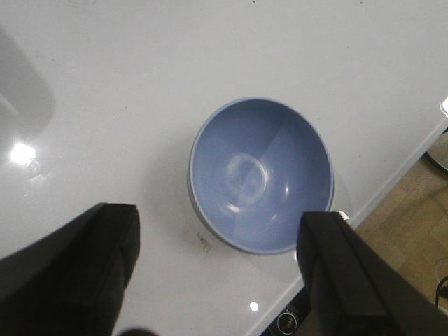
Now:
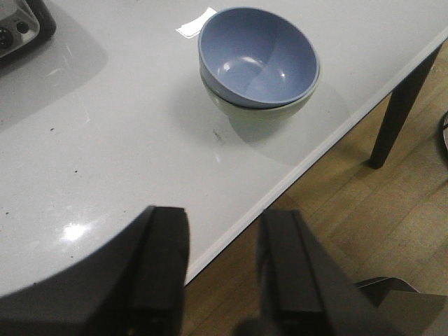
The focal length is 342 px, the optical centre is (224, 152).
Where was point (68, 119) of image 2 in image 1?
[11, 207]
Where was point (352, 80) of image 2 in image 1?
[360, 161]
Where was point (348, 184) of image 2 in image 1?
hidden
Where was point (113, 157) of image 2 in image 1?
hidden
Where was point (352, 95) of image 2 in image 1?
[358, 184]
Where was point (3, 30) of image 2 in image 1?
out of view
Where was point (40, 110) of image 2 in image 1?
out of view
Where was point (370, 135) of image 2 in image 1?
hidden
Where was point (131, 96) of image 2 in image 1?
[93, 172]
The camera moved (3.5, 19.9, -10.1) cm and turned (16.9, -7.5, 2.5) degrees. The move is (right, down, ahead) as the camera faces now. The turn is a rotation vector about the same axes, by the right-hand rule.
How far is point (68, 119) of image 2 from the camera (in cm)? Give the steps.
Match in image 1: (11, 207)
Lens distortion: small
Without the rotation = (11, 207) rotated by (-16.9, 7.5, -2.5) degrees = (57, 320)
Parallax in y = 320 − 119 = 201 px
Pixels from centre = 320 − 152 = 168 px
Depth = (focal length × move down − pixels from centre × move ahead) ÷ parallax = (342 × 19.9 − 168 × (-10.1)) ÷ 201 = (6805.8 − (-1696.8)) ÷ 201 = 8502.6 ÷ 201 = 42.3 cm
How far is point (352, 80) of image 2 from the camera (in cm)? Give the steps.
Match in image 1: (360, 161)
Lens distortion: small
Without the rotation = (360, 161) rotated by (-16.9, 7.5, -2.5) degrees = (427, 262)
Parallax in y = 262 − 80 = 182 px
Pixels from centre = 262 − 152 = 110 px
Depth = (focal length × move down − pixels from centre × move ahead) ÷ parallax = (342 × 19.9 − 110 × (-10.1)) ÷ 182 = (6805.8 − (-1111)) ÷ 182 = 7916.8 ÷ 182 = 43.5 cm
